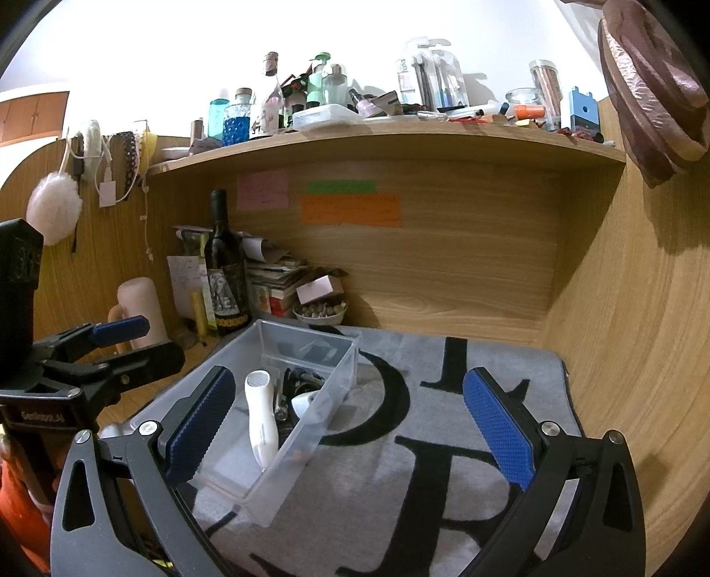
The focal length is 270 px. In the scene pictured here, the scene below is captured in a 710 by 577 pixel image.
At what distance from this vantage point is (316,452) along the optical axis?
0.895ft

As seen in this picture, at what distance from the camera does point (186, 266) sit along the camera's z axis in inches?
20.06

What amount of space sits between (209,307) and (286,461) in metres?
0.402

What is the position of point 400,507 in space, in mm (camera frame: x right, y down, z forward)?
(51, 205, 200)

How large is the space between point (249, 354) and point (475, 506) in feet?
1.188

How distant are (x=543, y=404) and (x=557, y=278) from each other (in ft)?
0.806

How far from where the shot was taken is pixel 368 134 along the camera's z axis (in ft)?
0.880

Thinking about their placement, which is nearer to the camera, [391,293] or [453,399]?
[453,399]

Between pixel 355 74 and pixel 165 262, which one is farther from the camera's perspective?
pixel 165 262

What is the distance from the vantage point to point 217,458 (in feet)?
0.805

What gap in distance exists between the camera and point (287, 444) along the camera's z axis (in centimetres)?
20.2

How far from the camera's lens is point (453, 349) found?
1.500ft

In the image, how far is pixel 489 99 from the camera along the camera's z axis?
0.376m

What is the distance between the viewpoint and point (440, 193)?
0.461 m

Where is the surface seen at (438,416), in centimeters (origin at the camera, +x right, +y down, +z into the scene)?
(11.8, 16.0, 31.9)

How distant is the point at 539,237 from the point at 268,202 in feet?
1.889

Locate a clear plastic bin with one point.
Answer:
(341,357)

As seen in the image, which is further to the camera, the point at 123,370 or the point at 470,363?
the point at 470,363
